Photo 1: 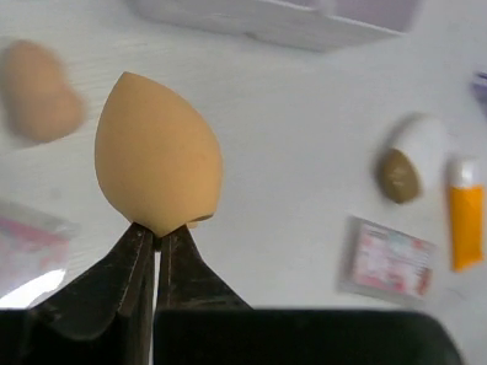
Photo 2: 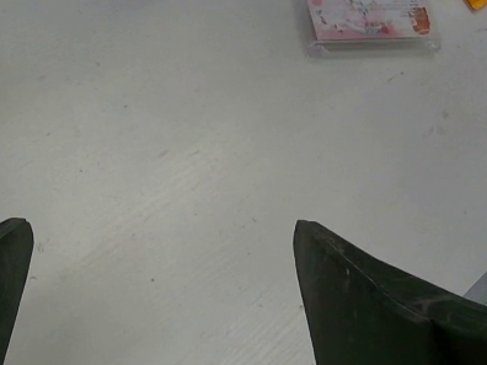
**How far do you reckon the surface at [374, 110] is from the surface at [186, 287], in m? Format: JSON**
{"result_m": 0.205}

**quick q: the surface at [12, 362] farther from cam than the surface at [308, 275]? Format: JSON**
{"result": true}

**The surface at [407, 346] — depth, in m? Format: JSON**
{"result_m": 0.080}

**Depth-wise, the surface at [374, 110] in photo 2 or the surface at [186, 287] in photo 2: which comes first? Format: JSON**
{"result": "surface at [186, 287] in photo 2"}

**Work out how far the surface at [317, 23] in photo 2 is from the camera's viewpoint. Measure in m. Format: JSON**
{"result_m": 0.392}

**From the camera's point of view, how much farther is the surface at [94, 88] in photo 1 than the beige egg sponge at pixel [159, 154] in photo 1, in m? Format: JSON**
{"result_m": 0.169}

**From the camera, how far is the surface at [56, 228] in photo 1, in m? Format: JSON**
{"result_m": 0.282}

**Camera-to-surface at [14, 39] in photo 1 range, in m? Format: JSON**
{"result_m": 0.265}

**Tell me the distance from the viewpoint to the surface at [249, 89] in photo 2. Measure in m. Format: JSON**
{"result_m": 0.371}

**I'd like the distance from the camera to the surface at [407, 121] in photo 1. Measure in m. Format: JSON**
{"result_m": 0.501}

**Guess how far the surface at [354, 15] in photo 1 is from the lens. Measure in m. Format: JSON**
{"result_m": 0.382}

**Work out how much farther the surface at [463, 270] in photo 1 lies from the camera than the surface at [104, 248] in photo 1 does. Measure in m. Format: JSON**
{"result_m": 0.263}

